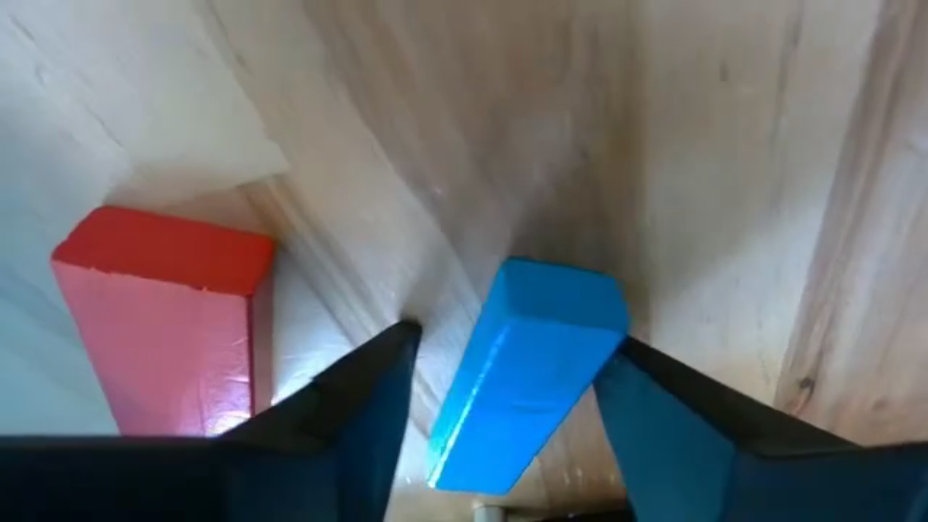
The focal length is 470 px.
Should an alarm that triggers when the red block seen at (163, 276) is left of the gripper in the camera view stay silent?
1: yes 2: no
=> 2
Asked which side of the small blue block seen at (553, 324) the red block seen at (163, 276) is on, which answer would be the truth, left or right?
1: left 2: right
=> 1
